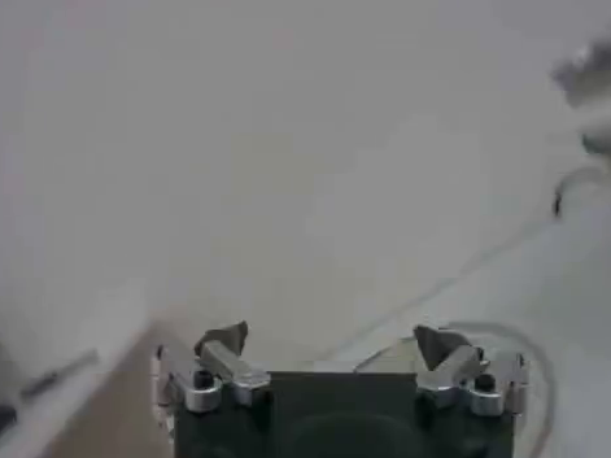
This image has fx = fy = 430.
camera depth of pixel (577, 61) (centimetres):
39.9
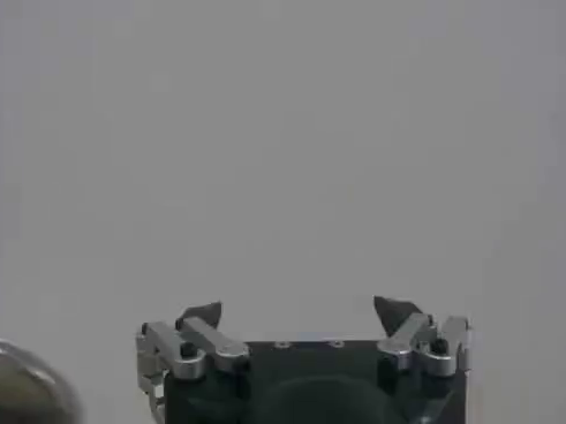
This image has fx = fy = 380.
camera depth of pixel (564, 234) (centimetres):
46.3
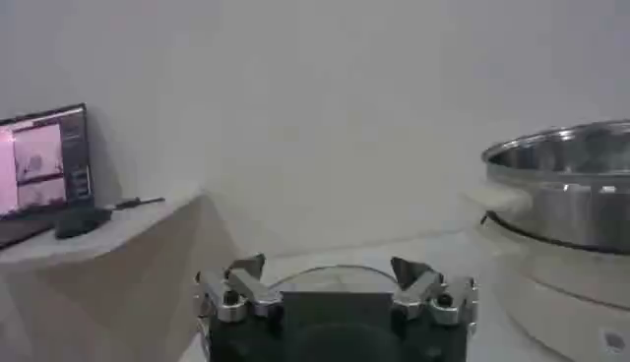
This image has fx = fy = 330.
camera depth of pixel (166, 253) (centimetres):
82.2
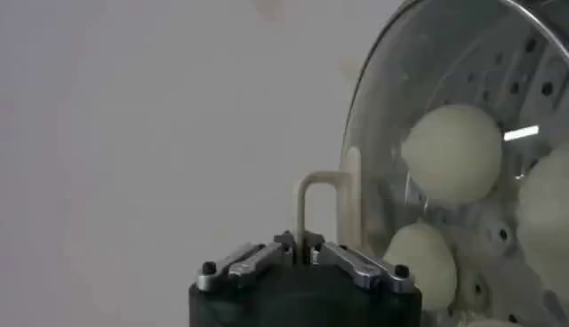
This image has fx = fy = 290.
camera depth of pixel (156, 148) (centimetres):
51.8
